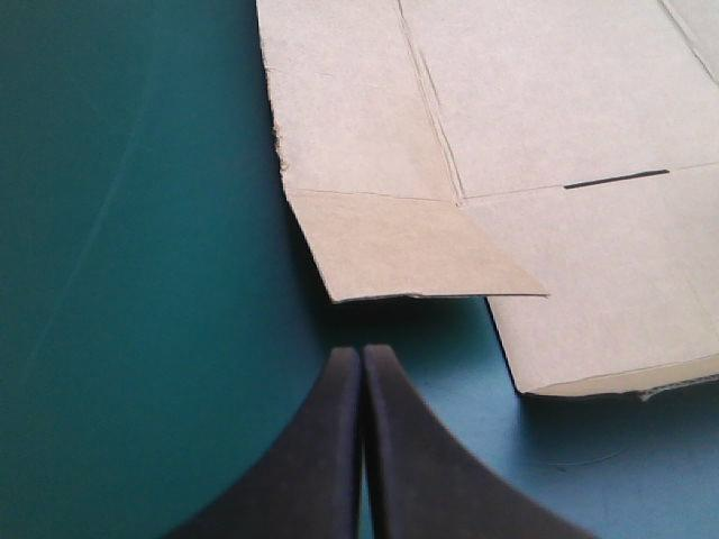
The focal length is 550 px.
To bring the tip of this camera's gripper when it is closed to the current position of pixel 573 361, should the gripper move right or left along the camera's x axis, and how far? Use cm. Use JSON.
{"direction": "right", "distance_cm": 9.7}

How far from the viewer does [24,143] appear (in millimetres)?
323

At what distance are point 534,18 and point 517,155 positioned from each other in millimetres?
115

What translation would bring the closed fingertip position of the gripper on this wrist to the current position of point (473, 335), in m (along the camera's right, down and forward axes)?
(0.054, 0.012, 0.141)

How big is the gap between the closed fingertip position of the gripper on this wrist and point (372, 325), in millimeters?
144

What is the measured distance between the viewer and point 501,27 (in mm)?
365

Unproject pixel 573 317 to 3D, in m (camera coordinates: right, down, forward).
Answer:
(0.103, 0.036, 0.265)

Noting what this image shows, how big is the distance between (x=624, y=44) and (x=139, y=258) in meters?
0.318

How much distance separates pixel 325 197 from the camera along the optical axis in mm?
295

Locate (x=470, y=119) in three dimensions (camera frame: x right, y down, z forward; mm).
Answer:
(67, -72, 327)

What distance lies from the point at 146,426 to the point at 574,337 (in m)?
0.197

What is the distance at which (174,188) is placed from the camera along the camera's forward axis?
12.11 inches

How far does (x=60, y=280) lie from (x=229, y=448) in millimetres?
124

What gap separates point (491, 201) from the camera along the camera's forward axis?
29.8 centimetres

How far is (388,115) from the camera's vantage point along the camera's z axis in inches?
12.93

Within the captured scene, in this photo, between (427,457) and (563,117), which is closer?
(427,457)

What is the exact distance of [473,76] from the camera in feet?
1.128

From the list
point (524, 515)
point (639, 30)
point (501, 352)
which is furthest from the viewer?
point (639, 30)

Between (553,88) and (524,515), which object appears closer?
(524,515)

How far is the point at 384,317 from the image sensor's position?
266 millimetres

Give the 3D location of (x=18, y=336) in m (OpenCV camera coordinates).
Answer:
(-0.160, 0.045, 0.266)

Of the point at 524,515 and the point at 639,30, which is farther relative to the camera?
the point at 639,30

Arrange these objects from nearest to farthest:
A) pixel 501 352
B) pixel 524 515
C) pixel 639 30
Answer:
pixel 524 515 → pixel 501 352 → pixel 639 30

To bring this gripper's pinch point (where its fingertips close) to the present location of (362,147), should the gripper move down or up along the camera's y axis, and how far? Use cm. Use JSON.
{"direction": "up", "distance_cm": 8.5}

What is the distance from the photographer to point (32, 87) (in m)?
0.344

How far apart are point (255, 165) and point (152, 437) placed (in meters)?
0.151

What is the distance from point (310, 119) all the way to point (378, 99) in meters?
0.043
